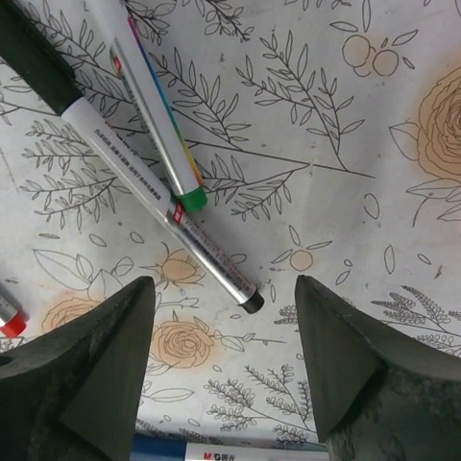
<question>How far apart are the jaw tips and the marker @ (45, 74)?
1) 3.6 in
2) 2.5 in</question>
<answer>1) 3.6 in</answer>
